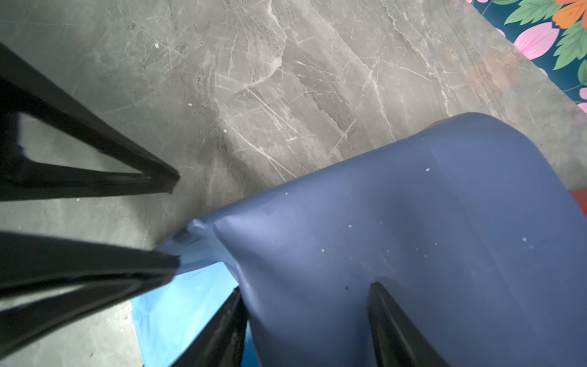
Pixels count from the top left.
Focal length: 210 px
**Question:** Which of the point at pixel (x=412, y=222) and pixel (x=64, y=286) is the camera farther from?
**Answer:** The point at pixel (x=412, y=222).

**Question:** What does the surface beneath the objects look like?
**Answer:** Grey, marble-like with pale veins

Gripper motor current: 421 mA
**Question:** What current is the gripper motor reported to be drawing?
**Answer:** 421 mA

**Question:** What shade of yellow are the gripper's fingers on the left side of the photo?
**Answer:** They're black, not yellow

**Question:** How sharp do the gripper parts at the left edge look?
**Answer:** The parts closest to the left edge look somewhat blurry.

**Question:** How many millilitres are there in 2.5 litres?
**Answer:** 2,500 millilitres

